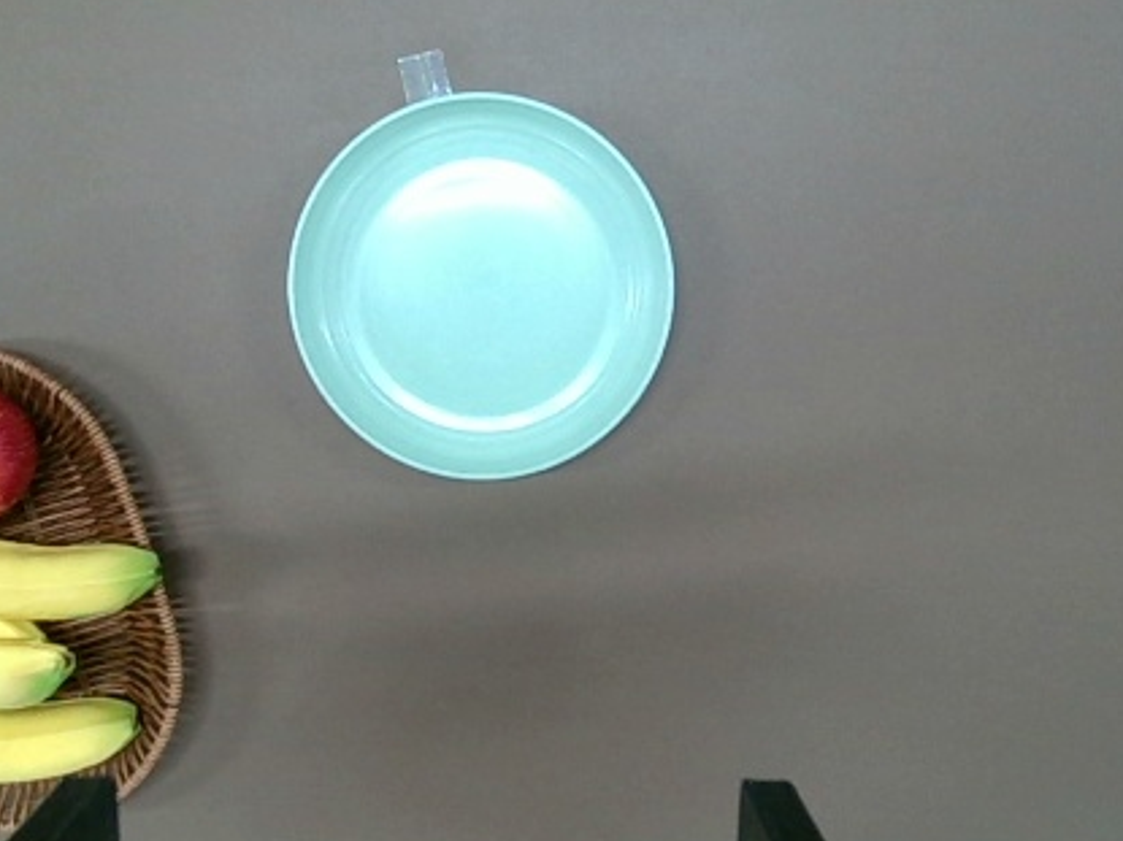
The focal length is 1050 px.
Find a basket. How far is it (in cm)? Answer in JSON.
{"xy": [85, 501], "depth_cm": 57.5}
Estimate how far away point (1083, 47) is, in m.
0.529
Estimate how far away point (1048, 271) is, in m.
0.545
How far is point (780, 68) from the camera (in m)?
0.539
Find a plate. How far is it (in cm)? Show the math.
Pixel: (480, 285)
Opposite edges: (288, 285), (672, 285)
Apparent size = 672 - 288 = 384 px
Real size ≈ 19.8 cm
Distance from the camera = focal length · real size / apparent size = 1050 · 19.8 / 384 = 54.1 cm
